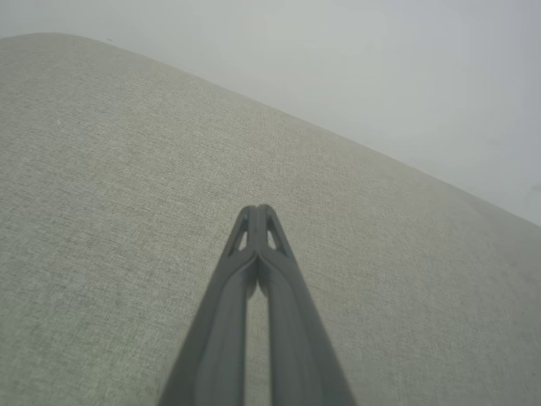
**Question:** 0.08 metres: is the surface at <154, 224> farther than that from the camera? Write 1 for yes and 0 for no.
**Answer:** 1

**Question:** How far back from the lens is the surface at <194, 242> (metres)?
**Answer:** Roughly 0.204 metres from the viewpoint.

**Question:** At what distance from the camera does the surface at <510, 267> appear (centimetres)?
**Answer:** About 34.5 centimetres from the camera.

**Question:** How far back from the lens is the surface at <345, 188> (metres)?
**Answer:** Depth: 0.329 metres.

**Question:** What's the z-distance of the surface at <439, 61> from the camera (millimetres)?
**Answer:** Around 557 millimetres.

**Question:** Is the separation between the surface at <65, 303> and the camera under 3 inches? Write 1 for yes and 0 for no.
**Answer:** 0

